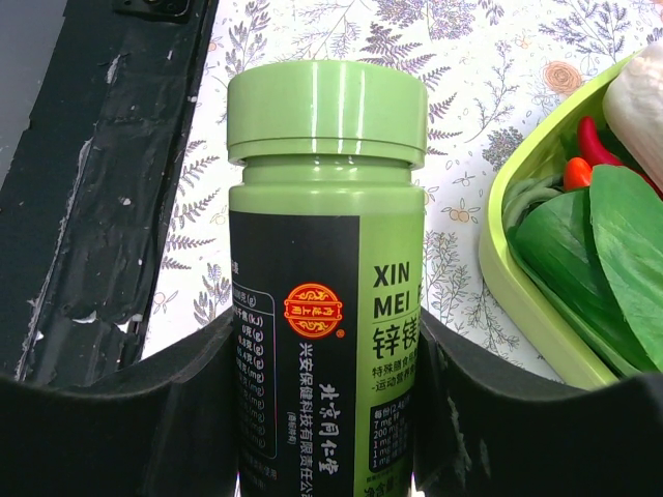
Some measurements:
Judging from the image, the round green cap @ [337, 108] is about 1.7 in long.
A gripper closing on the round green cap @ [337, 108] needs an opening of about 0.7 in.
